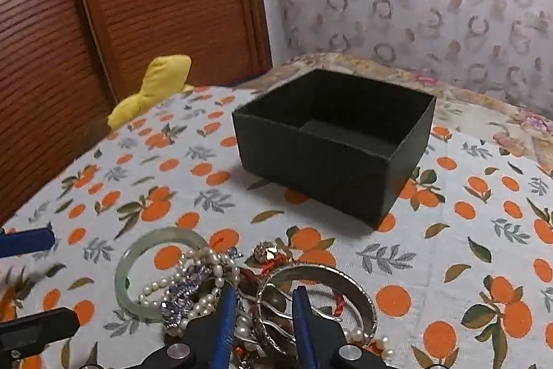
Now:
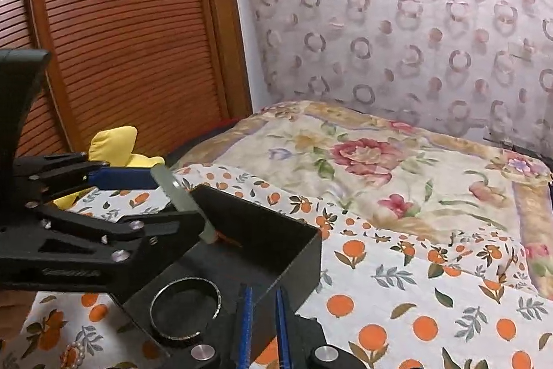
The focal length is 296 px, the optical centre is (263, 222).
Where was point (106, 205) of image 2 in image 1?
[187, 107]
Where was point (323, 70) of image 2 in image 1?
[344, 28]
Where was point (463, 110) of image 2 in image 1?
[481, 73]
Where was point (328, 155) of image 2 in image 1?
hidden
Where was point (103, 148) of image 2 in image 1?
[160, 73]
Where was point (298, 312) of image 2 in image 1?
[418, 165]
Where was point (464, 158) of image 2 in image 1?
[486, 112]
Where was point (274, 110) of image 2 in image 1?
[305, 59]
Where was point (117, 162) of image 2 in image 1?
[172, 89]
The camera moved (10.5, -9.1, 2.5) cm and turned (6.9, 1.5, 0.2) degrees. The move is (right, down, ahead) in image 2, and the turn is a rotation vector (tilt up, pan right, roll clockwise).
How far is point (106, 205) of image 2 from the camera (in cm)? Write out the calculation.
Match in image 1: (187, 107)
Lens distortion: too large to triangulate
Depth ≈ 38.0 cm
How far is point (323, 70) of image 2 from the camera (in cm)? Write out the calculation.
Match in image 1: (344, 28)
Lens distortion: too large to triangulate
Depth ≈ 183.3 cm
